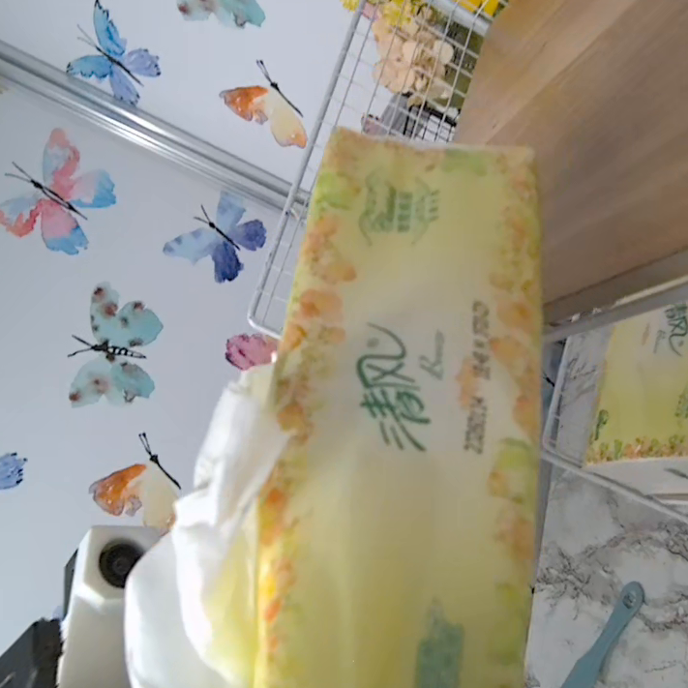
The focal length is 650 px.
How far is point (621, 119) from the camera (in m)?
0.179
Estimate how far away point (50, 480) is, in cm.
74.7
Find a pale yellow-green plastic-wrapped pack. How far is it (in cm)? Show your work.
Location: (398, 503)
Edge pixels: (259, 513), (533, 533)
Apparent size = sqrt((533 - 259)^2 + (533 - 513)^2) = 275 px
Physical size: about 3.3 cm
Depth = focal length * physical size / apparent size = 650 * 3.3 / 275 = 7.8 cm
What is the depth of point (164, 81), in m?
0.775
